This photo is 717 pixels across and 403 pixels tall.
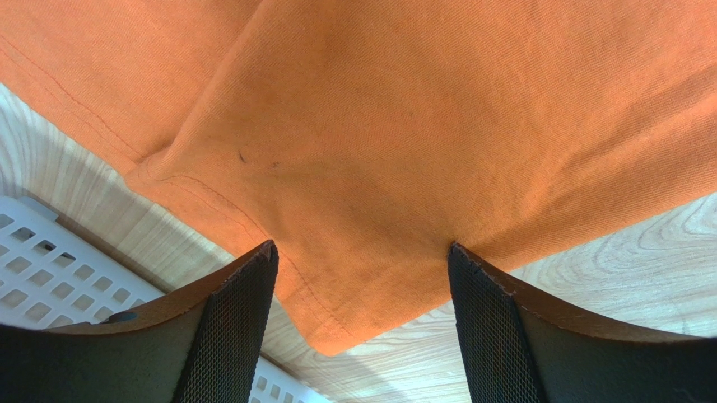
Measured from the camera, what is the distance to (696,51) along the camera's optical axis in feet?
0.300

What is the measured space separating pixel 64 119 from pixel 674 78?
220 mm

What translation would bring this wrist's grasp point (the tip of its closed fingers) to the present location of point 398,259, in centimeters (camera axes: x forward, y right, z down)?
(0.7, 1.6, 0.4)

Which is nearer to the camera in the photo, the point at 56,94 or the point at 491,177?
the point at 491,177

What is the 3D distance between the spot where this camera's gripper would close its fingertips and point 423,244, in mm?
25

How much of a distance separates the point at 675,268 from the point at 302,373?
216mm

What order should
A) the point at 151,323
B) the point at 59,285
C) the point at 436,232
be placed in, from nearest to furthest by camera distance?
the point at 151,323 < the point at 436,232 < the point at 59,285

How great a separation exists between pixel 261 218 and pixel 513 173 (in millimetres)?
102

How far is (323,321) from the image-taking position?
189 millimetres

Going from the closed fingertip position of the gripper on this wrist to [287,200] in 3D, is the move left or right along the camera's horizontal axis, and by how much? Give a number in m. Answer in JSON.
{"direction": "left", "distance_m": 0.030}

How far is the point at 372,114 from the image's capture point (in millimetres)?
120

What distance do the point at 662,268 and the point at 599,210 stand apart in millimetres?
39

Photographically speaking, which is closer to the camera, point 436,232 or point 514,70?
point 514,70

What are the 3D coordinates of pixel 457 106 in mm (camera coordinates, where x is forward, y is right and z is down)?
(113, 29, -31)

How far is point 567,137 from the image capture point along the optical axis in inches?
4.42

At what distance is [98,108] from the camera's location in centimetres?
14.7

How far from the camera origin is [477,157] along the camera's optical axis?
0.123m

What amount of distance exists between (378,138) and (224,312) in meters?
0.072

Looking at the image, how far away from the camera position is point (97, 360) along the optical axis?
50 millimetres

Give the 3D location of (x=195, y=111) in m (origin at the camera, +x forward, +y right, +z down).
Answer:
(0.129, -0.060, -0.034)

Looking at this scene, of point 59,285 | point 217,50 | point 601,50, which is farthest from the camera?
point 59,285

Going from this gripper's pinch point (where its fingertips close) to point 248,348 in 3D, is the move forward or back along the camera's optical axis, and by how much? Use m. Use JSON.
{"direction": "back", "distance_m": 0.035}

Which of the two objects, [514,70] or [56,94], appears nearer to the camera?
[514,70]

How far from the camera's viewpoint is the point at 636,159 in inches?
4.38

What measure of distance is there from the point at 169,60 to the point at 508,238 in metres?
0.140

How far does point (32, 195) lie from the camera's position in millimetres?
192

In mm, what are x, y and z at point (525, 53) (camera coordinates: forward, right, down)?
(100, 45, -42)
